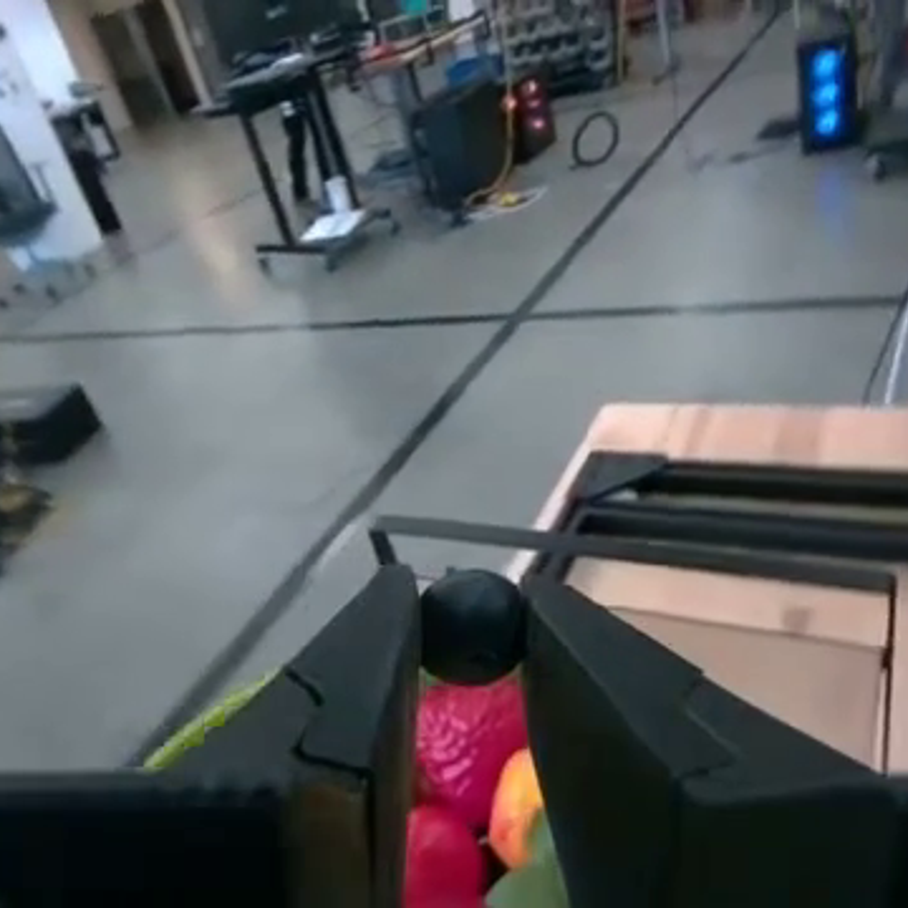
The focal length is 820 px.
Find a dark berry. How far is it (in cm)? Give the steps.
Pixel: (470, 619)
Opposite edges: (474, 568), (474, 684)
Size in pixels = 684 - 568 = 116 px
Actual size ~ 1.4 cm
Depth = focal length * actual size / size in pixels = 820 * 1.4 / 116 = 9.9 cm
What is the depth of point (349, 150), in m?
4.881
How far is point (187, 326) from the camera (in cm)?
413.7
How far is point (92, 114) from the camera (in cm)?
533.4
